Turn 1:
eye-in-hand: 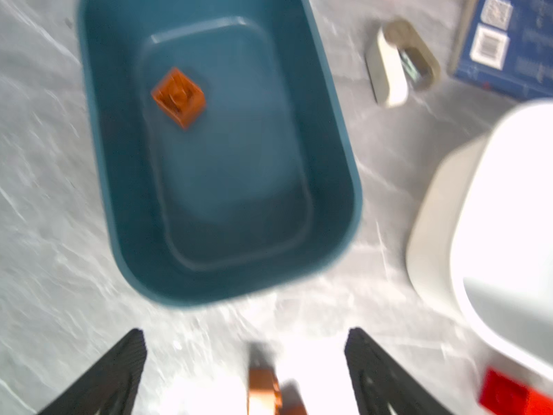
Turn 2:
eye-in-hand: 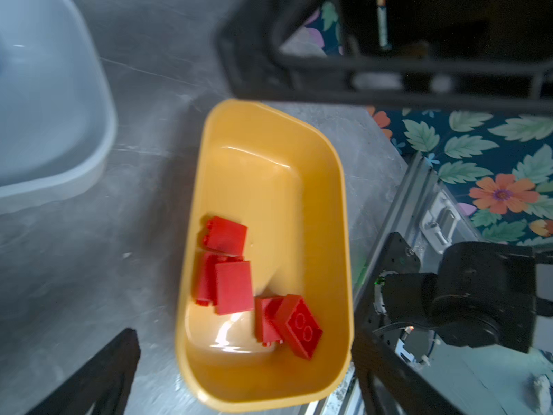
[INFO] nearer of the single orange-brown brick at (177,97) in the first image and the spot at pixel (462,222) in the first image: The spot at pixel (462,222) in the first image.
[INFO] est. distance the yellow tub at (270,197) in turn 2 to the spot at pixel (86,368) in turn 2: 0.238 m.
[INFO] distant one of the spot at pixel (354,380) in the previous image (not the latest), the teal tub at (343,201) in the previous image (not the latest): The teal tub at (343,201) in the previous image (not the latest).
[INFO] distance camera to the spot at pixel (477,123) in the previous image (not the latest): 0.250 m.
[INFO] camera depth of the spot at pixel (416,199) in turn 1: 0.232 m.
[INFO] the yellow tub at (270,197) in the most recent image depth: 0.291 m.
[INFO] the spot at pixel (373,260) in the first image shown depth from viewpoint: 0.220 m.
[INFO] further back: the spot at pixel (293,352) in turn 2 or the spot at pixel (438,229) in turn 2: The spot at pixel (438,229) in turn 2.
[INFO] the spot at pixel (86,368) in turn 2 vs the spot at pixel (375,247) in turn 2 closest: The spot at pixel (86,368) in turn 2.
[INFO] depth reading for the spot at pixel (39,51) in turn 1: 0.207 m.
